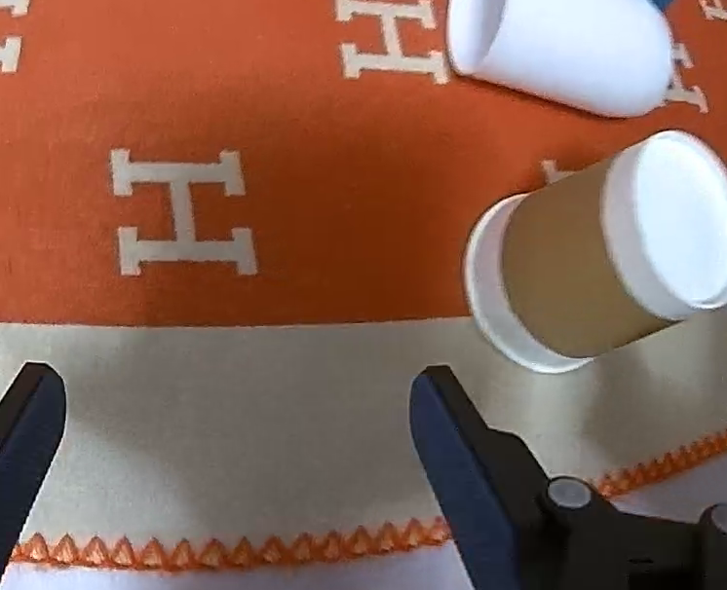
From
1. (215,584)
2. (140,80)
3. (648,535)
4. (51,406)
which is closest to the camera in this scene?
(648,535)

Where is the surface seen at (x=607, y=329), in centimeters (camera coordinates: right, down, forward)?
(7.9, 1.3, 18.3)

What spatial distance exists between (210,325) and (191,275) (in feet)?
0.060

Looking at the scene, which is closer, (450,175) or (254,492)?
(254,492)

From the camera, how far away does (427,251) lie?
223 mm

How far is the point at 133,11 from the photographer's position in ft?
0.677

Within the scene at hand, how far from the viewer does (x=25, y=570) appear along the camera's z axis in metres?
0.159

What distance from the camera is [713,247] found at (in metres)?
0.161

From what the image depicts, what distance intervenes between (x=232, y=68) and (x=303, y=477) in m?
0.152

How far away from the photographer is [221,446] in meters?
0.188

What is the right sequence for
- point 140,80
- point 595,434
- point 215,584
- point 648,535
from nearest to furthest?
point 648,535, point 215,584, point 140,80, point 595,434

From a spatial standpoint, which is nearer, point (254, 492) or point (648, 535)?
point (648, 535)

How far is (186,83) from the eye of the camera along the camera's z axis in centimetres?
20.7

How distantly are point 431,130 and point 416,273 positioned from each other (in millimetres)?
60

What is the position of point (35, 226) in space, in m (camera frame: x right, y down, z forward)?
(-0.110, -0.021, 0.181)

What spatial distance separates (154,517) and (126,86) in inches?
6.08

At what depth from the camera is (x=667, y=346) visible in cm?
25.2

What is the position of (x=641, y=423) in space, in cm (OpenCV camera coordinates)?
(12.3, 5.8, 23.9)

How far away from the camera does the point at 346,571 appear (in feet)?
0.629

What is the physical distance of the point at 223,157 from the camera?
8.12 inches

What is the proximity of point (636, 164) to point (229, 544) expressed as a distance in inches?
6.66

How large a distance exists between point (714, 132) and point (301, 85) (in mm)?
242

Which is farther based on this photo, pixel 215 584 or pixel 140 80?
pixel 140 80
